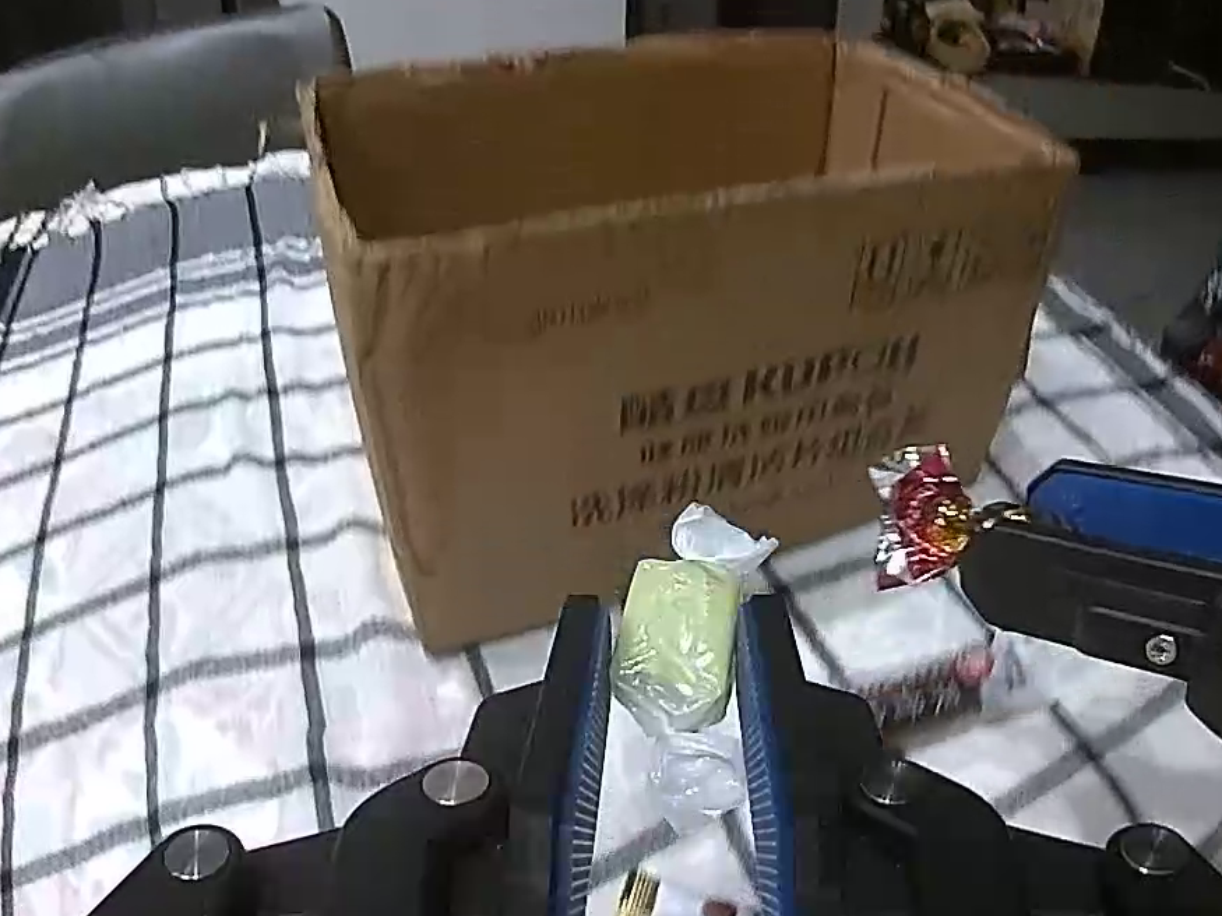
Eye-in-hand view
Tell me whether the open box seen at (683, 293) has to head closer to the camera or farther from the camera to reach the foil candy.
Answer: Closer.
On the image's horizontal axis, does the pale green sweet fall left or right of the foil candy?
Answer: Left.
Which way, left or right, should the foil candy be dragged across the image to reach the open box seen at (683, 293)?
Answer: Left.
